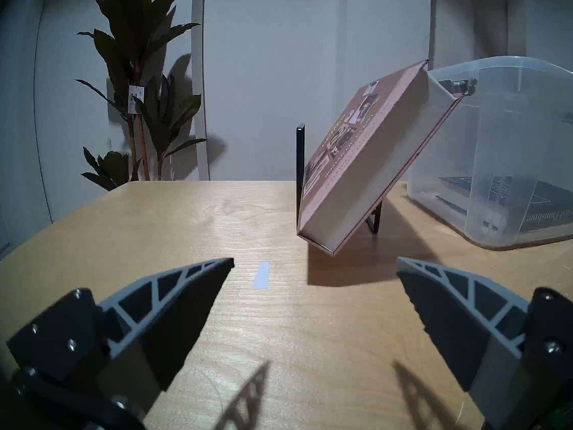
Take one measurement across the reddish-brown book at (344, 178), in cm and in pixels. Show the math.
Actual size: about 16.3 cm
Opposite edges: (300, 236), (427, 71)
Apparent size = sqrt((427 - 300)^2 + (236 - 71)^2) = 208 px
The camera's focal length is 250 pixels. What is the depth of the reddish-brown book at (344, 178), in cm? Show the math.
Distance = focal length * actual size / apparent size = 250 * 16.3 / 208 = 19.6 cm
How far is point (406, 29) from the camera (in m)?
1.265
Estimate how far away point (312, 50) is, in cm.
139.0
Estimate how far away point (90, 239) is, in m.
0.284
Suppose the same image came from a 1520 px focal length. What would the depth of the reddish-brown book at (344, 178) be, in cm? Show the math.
Distance = focal length * actual size / apparent size = 1520 * 16.3 / 208 = 119.1 cm
